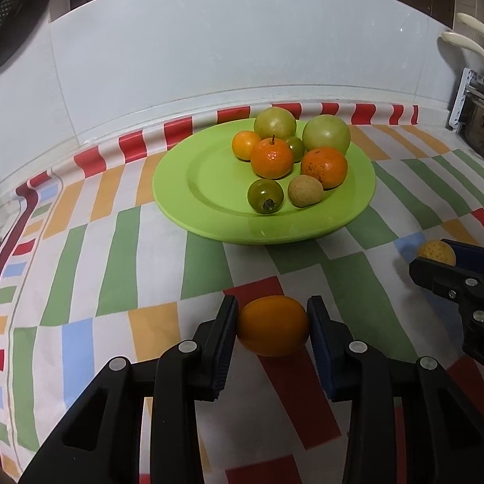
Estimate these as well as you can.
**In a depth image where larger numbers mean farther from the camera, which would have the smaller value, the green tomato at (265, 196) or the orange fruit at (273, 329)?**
The orange fruit.

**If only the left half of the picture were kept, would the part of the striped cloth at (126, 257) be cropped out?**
No.

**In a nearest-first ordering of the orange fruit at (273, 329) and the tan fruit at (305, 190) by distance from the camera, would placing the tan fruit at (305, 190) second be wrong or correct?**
Correct.

